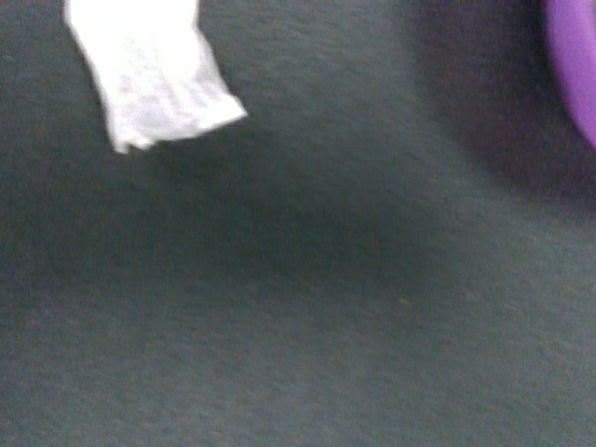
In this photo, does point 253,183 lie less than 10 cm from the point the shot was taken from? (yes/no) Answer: no
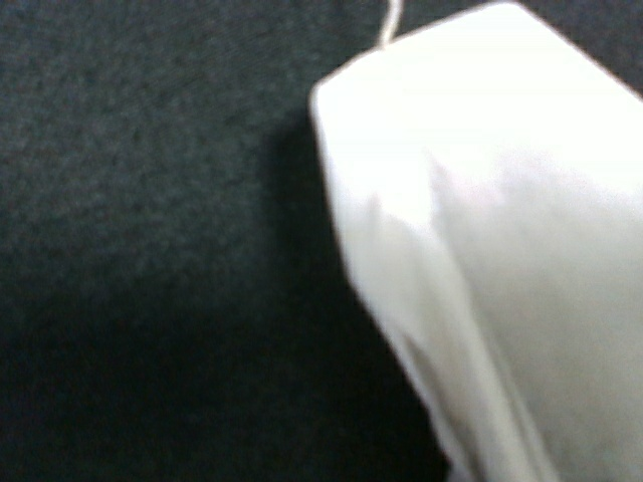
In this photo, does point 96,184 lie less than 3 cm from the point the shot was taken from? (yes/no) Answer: no
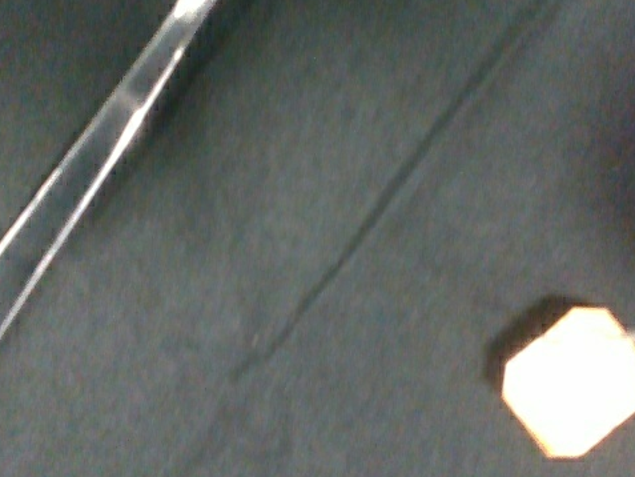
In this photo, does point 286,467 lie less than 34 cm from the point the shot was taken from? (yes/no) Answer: yes
